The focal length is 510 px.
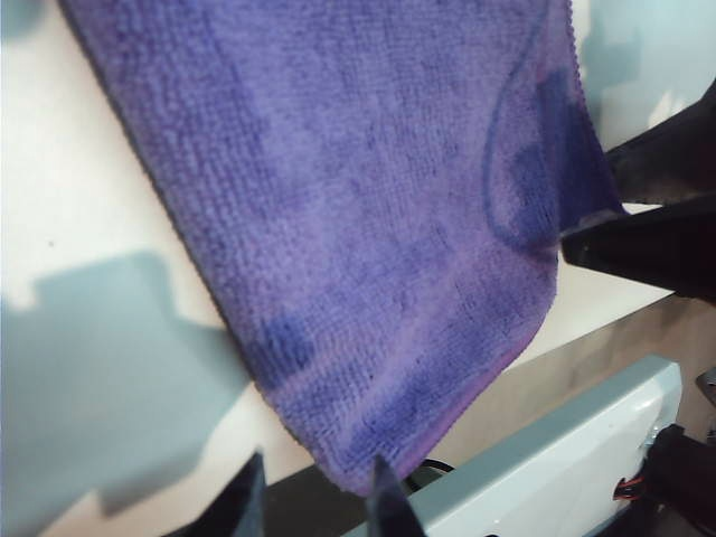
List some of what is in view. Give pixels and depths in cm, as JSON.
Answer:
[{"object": "cloth", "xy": [369, 224], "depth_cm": 14.3}]

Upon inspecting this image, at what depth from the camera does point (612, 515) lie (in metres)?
0.405

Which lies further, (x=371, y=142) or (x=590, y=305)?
(x=590, y=305)

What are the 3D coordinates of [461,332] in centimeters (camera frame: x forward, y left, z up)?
(17.6, -3.3, -2.2)

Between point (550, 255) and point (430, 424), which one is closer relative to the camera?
point (430, 424)

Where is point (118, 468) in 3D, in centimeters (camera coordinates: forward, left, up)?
(12.0, 5.9, -4.7)

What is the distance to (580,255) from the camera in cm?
17.3

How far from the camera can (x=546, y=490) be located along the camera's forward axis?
1.012 feet

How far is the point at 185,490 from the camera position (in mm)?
133

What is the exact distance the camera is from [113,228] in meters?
0.105

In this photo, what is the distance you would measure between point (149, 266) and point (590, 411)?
32.9 cm

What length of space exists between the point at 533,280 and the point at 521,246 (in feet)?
0.048

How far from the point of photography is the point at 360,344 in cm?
14.5

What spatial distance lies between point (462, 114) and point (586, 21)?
0.079m

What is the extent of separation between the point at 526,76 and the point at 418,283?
78 millimetres

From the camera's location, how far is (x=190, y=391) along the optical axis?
12.7 cm

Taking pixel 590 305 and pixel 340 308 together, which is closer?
pixel 340 308

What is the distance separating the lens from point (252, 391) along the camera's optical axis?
13.8 cm
